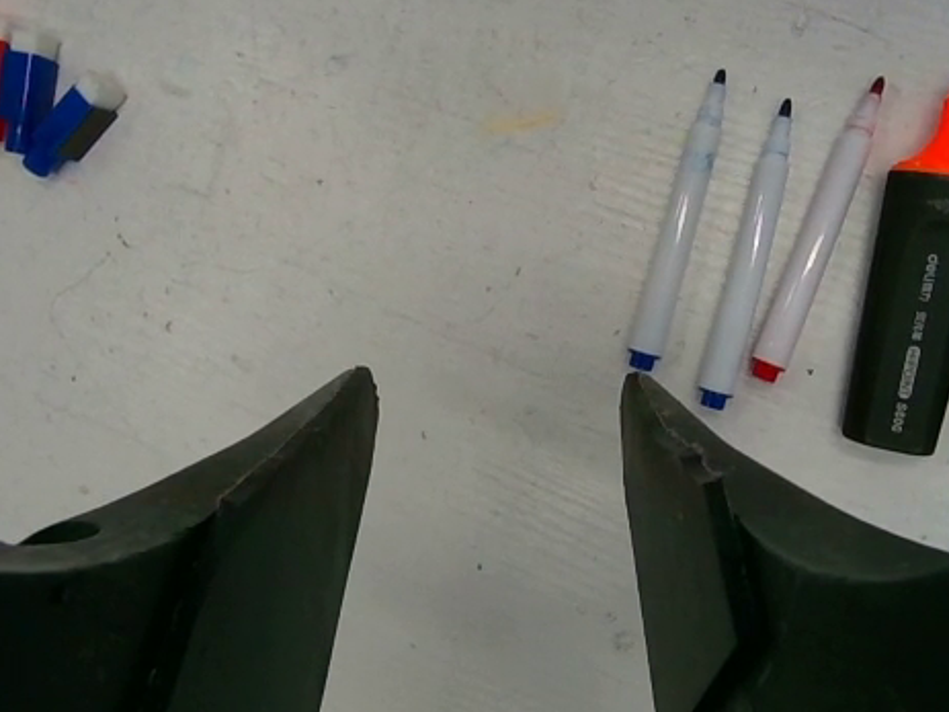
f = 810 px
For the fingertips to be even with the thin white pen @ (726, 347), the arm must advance 49 millimeters.
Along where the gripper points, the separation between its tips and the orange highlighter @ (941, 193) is 69 millimeters.
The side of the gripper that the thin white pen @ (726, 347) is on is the right.
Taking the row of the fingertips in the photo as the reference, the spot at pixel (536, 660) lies below it.
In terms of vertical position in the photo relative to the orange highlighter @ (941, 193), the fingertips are further down.
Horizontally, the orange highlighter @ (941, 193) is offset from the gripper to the right.
